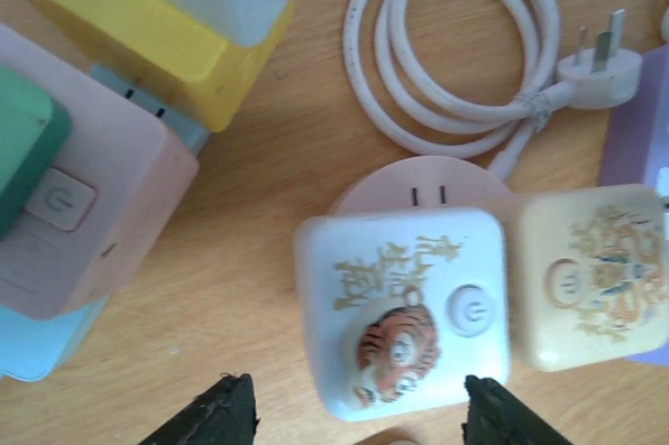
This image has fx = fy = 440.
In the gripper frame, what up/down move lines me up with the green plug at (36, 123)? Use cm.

Up: 5.6 centimeters.

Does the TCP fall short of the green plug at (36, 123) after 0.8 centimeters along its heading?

Yep.

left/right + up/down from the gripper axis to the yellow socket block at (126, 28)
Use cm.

Left: 5.8 centimeters and up: 7.4 centimeters.

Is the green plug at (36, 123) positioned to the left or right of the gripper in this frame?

Left.

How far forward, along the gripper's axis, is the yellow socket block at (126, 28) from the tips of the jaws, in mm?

About 49 millimeters.

